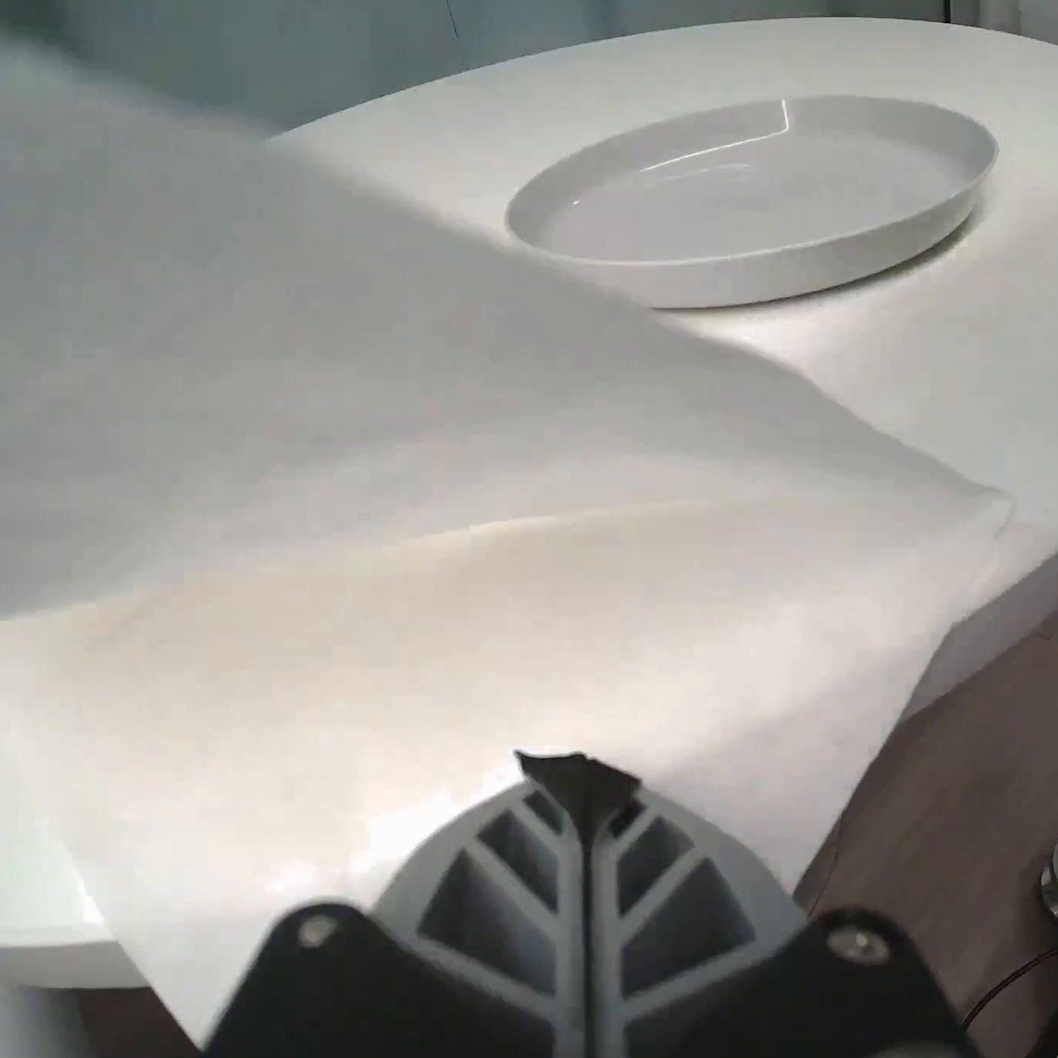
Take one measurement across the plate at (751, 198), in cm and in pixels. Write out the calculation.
Actual span ~ 17.9 cm
Edge pixels: (523, 241), (994, 163)
Apparent span = sqrt((994 - 523)**2 + (241 - 163)**2) = 477 px
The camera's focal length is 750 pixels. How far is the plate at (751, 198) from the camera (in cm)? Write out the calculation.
Depth = focal length * actual span / apparent span = 750 * 17.9 / 477 = 28.1 cm
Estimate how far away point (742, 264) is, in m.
0.220
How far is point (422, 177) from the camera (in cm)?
45.1
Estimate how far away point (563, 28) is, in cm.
102.0
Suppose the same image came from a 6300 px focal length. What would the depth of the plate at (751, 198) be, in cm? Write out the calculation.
Depth = focal length * actual span / apparent span = 6300 * 17.9 / 477 = 236.4 cm
